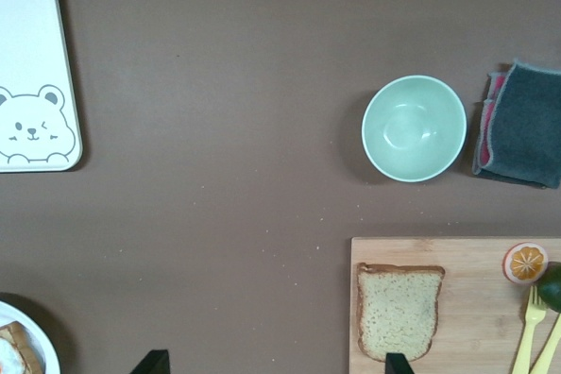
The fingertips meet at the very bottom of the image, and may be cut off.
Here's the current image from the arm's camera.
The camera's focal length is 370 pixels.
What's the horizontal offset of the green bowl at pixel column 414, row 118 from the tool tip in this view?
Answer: 5.9 inches right.
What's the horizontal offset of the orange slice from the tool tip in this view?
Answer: 12.1 inches right.
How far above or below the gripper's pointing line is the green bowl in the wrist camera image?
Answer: 6.3 inches up.
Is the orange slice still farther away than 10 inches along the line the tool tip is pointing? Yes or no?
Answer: Yes.
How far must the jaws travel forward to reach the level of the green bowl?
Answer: 12.0 inches.
